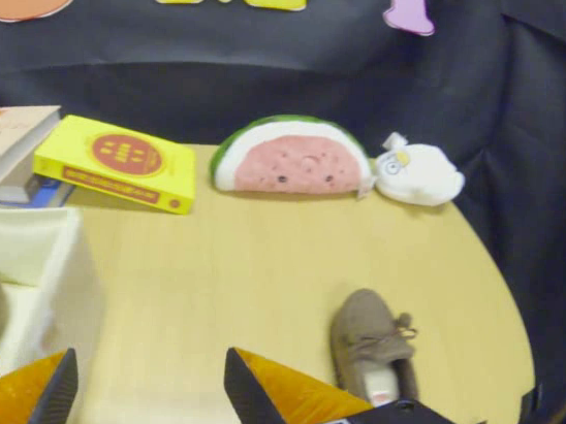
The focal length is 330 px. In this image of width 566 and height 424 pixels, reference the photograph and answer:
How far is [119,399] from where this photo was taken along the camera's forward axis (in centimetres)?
24.9

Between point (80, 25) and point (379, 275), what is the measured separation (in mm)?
865

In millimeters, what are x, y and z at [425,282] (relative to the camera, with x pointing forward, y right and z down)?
(500, 245, 125)

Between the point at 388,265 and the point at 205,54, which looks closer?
the point at 388,265

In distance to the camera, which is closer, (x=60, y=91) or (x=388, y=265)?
(x=388, y=265)

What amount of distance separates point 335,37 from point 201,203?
58.8cm

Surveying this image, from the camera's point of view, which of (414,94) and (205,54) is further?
(414,94)

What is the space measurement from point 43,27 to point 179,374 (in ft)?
2.892

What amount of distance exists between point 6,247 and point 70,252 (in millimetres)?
106

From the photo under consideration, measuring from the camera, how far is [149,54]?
657 mm

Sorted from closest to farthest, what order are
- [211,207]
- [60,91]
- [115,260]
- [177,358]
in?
[177,358], [115,260], [211,207], [60,91]

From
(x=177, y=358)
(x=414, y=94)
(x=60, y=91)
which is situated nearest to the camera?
(x=177, y=358)

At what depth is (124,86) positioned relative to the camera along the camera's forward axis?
0.689 meters

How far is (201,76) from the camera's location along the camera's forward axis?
2.370 feet

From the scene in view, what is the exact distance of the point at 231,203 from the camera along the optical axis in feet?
1.814

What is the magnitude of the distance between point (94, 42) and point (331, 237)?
2.349 ft

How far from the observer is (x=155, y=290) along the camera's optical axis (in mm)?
375

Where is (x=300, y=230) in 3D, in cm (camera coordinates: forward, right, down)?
(53.5, 2.8, 3.3)

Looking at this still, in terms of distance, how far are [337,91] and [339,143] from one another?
0.335m

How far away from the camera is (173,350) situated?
0.316 metres

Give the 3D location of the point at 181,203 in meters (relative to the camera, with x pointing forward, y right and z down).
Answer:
(0.492, -0.155, -0.015)

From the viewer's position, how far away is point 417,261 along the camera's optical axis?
21.25 inches

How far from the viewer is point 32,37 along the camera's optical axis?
535 millimetres
